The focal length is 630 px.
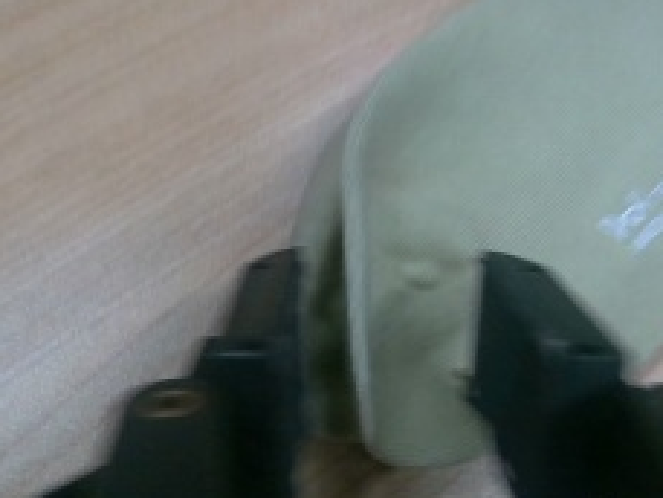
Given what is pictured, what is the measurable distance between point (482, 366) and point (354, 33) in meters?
0.092

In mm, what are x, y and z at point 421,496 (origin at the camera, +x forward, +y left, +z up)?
(113, -17, -46)

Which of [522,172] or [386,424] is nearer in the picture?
[386,424]

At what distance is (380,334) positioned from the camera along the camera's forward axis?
0.335 feet

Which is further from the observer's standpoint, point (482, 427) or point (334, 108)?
point (334, 108)

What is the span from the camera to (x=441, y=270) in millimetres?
109

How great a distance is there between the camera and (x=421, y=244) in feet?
0.361

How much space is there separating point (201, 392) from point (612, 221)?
8.7 centimetres

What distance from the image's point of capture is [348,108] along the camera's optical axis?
0.143 meters

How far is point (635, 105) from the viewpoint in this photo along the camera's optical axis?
133 mm

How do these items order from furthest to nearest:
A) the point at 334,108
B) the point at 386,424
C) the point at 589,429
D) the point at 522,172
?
the point at 334,108, the point at 522,172, the point at 386,424, the point at 589,429

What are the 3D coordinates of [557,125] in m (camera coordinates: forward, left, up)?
(0.128, -0.045, 0.025)

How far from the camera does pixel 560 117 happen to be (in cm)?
12.9

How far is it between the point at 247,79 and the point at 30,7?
0.054m

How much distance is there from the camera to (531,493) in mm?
76

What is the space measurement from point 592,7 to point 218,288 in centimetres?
10.4

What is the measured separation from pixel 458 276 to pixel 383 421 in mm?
29

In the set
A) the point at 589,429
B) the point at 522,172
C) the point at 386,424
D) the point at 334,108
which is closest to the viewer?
the point at 589,429

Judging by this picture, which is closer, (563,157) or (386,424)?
(386,424)

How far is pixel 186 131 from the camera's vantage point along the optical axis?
0.139 m

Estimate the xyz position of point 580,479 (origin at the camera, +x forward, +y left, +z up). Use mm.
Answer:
(73, -30, -27)

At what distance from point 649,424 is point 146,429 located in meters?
0.053

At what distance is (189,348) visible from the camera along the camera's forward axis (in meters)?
0.121
